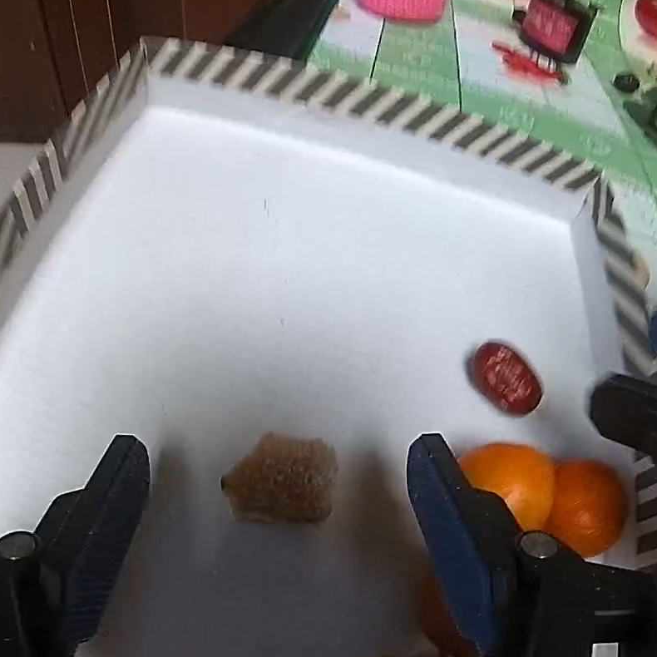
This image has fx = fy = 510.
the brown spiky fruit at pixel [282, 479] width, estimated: 2.8 centimetres
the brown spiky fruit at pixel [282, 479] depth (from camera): 12.7 centimetres
